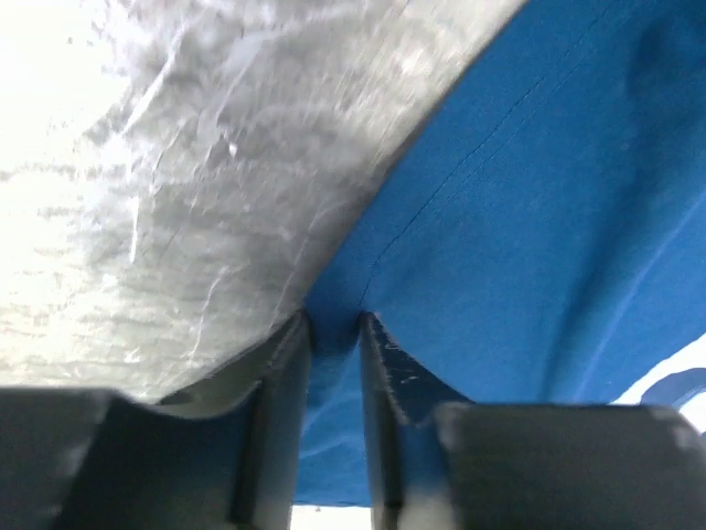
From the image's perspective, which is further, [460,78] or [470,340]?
[470,340]

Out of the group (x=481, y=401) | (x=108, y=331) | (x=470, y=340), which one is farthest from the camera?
(x=470, y=340)

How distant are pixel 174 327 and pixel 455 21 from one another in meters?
0.119

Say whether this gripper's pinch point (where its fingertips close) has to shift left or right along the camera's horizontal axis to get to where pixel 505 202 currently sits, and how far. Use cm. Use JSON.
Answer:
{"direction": "right", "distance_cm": 5.6}

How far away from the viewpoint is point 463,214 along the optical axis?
13.9 cm

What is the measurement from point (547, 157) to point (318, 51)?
7.9 centimetres

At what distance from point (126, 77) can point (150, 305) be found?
65mm

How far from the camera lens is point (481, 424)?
39mm

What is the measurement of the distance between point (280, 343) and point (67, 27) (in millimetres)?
86

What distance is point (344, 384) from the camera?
6.76 inches

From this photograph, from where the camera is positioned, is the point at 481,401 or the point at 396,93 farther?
the point at 396,93

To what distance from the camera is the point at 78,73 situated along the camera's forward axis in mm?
90

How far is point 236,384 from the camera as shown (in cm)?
8.4

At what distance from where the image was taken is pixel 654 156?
0.143m

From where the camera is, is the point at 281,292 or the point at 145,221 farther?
the point at 281,292

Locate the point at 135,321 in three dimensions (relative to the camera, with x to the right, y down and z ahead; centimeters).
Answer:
(-6.6, 1.7, 13.2)

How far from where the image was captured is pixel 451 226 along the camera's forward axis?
0.141 meters

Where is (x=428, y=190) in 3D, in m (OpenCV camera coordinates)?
(0.023, -0.023, 0.129)

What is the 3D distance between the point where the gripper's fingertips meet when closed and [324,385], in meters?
0.034

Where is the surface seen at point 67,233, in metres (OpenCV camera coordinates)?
(-0.073, -0.009, 0.109)

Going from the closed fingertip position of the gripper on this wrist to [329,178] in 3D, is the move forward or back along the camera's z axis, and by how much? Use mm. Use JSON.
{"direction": "back", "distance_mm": 28}

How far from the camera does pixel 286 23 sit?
95mm

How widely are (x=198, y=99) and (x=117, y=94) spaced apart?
17 millimetres

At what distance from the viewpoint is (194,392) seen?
0.079 metres

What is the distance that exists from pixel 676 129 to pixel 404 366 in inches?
4.77

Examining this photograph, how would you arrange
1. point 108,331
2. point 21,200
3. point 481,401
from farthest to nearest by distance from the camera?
point 108,331 > point 21,200 > point 481,401

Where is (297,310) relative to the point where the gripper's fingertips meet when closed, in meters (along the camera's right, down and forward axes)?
(-0.012, -0.003, -0.003)
